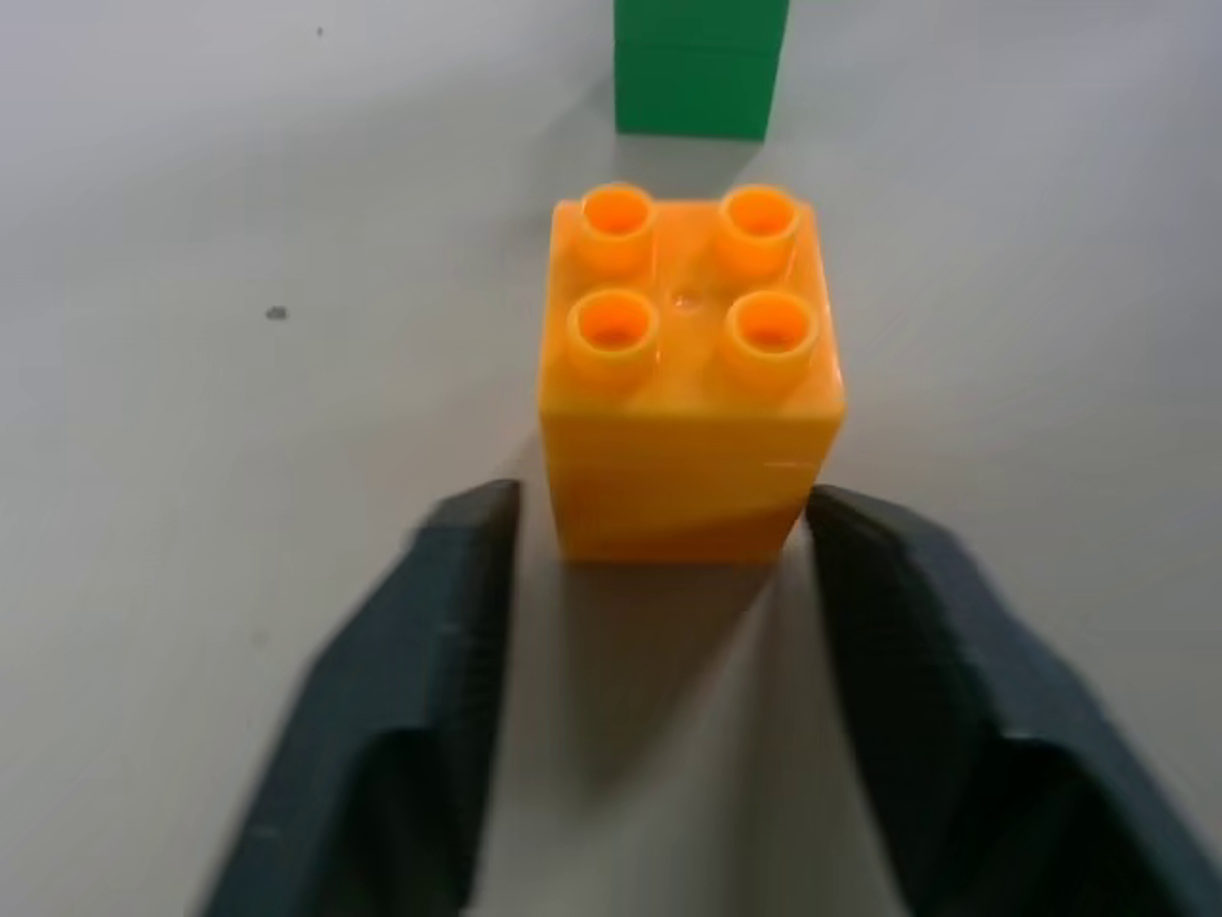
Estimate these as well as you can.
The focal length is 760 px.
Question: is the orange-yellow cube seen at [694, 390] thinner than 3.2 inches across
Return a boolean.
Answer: true

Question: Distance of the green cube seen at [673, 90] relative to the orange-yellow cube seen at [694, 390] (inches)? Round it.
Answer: 4 inches

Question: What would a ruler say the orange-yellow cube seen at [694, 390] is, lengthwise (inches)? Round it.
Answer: 2 inches

